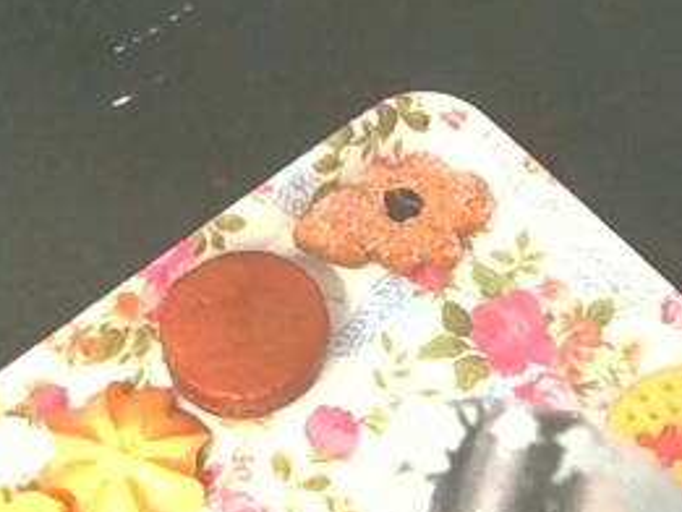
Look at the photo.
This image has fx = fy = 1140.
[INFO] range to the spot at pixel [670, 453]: 29.1 centimeters
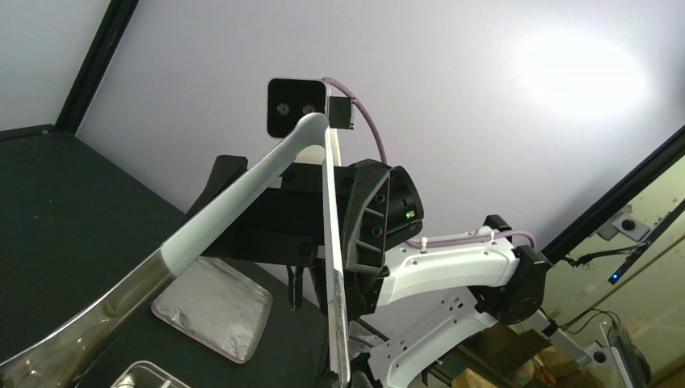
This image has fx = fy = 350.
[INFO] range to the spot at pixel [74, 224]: 57.4 centimeters
